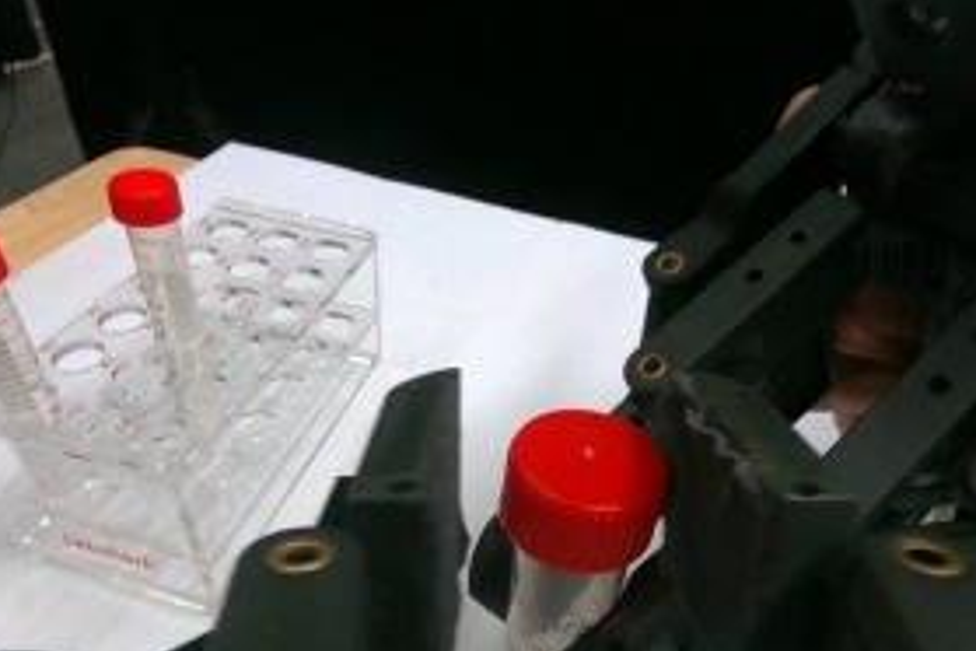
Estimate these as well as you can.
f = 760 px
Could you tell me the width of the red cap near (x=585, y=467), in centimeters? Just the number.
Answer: 2.0
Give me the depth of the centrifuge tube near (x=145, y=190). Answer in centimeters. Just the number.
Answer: 23.4
